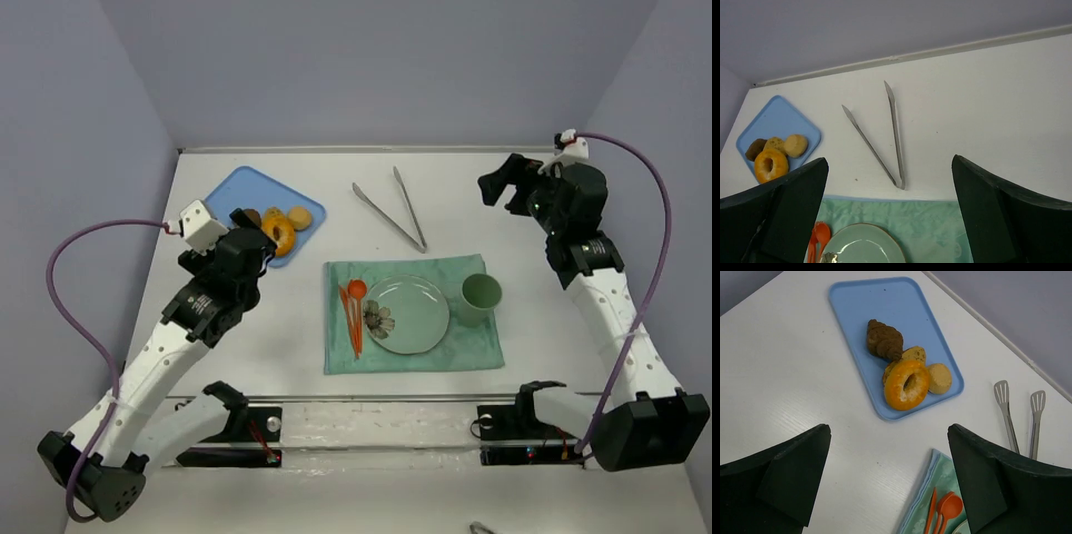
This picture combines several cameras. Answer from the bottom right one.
Check the distance from my fingertips to the bread @ (940,377). 297 mm
